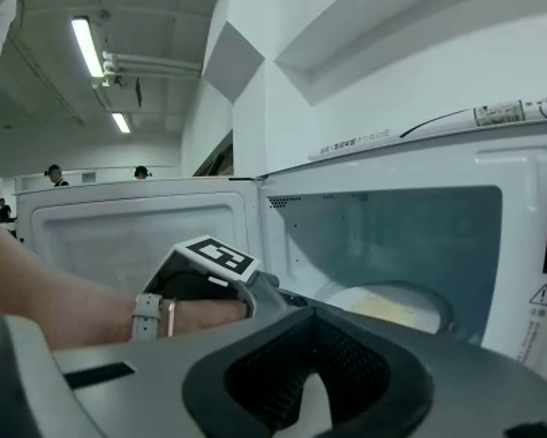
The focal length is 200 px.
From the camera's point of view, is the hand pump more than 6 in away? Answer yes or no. The camera can't see the hand pump from here.
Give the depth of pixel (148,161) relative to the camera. I'd estimate 188.2 in.
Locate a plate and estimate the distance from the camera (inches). (390,303), 9.4 in
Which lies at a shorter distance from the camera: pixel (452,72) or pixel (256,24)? Going with pixel (452,72).
